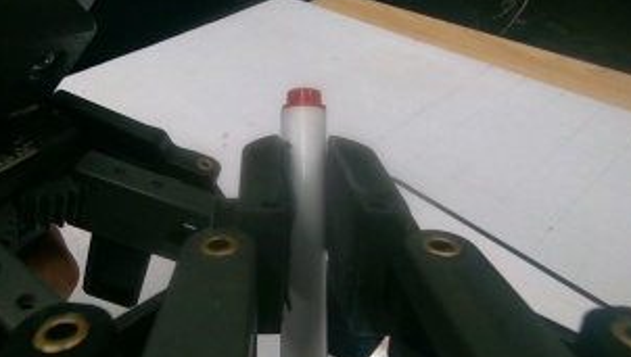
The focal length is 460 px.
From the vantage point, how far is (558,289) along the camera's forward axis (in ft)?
0.76

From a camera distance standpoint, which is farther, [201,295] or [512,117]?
[512,117]

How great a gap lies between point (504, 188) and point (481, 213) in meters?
0.03

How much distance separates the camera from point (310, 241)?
9.4 centimetres

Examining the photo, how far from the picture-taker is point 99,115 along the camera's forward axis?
0.12 meters

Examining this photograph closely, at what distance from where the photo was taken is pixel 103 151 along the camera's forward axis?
125 millimetres

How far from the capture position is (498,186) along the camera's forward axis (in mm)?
293

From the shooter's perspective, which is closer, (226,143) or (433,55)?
(226,143)

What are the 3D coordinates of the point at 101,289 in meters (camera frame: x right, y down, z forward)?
(-0.063, 0.032, 0.128)

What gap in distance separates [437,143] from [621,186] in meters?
0.11

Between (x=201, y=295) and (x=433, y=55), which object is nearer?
(x=201, y=295)

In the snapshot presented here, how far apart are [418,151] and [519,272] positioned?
109 millimetres

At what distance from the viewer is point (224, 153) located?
318mm

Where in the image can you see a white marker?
(304, 216)

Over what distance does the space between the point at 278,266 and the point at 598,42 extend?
1.87 m

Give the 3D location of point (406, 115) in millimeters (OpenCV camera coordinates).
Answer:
(68, -48, 354)

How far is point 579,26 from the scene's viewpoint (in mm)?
1652

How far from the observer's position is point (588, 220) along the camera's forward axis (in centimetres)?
27.3
